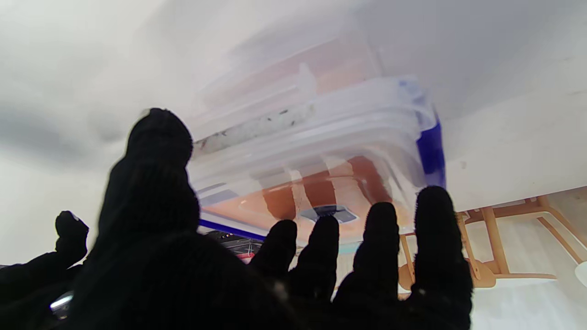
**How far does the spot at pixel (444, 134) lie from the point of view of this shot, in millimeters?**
224 mm

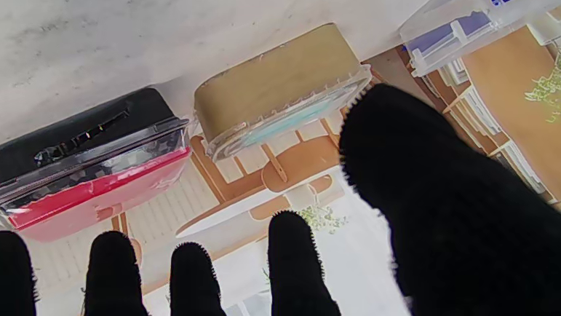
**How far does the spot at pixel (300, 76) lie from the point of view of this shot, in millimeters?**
357 mm

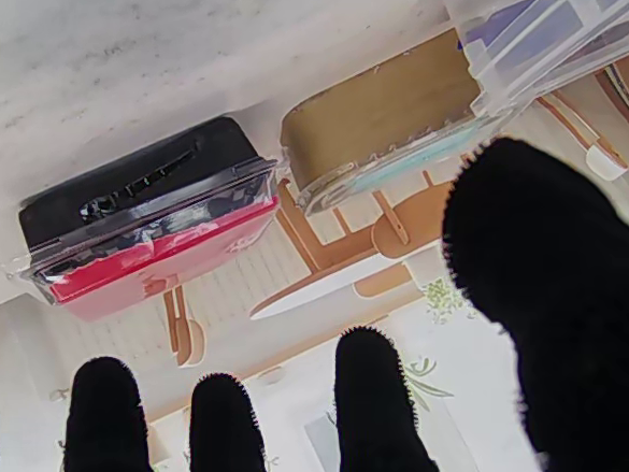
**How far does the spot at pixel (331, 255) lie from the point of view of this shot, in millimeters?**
647 mm

